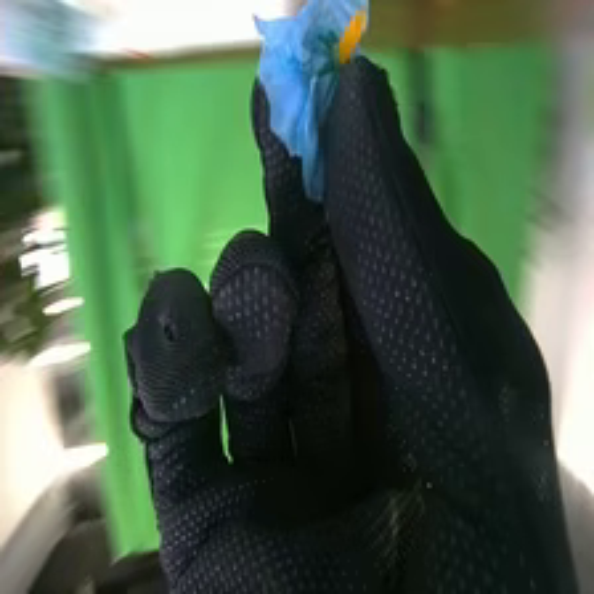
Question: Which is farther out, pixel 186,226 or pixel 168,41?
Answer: Pixel 186,226 is deeper.

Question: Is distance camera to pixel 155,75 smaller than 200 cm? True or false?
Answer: true

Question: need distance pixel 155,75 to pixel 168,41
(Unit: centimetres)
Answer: That's roughly 102.9 cm.

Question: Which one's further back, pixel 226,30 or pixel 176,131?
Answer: The farther one is pixel 176,131.

